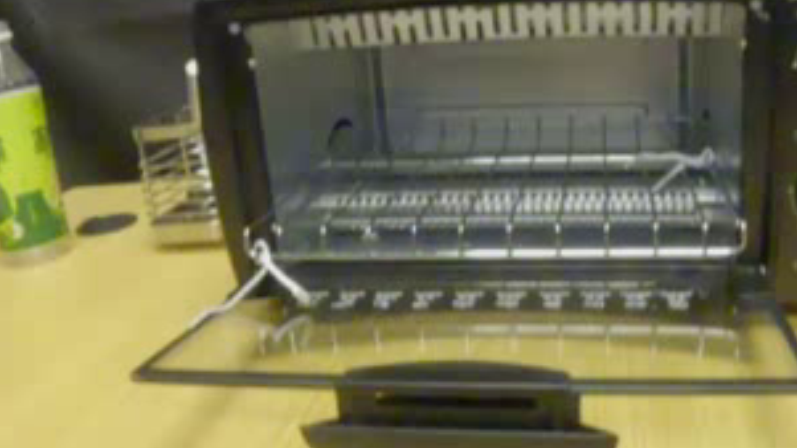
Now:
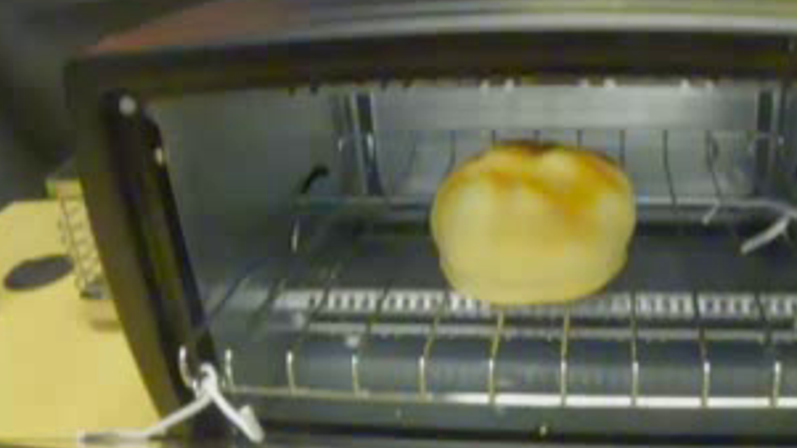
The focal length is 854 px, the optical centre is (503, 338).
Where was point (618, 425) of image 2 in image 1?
[548, 267]
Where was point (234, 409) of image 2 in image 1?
[284, 274]
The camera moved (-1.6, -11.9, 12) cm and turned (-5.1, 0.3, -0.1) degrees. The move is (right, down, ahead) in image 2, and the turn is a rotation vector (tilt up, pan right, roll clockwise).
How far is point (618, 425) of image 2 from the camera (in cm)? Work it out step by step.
Match in image 1: (548, 267)
Lens distortion: too large to triangulate
Depth by eye ≈ 31.0 cm
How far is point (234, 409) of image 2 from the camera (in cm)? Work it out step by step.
Match in image 1: (284, 274)
Lens distortion: too large to triangulate
Depth by eye ≈ 30.1 cm
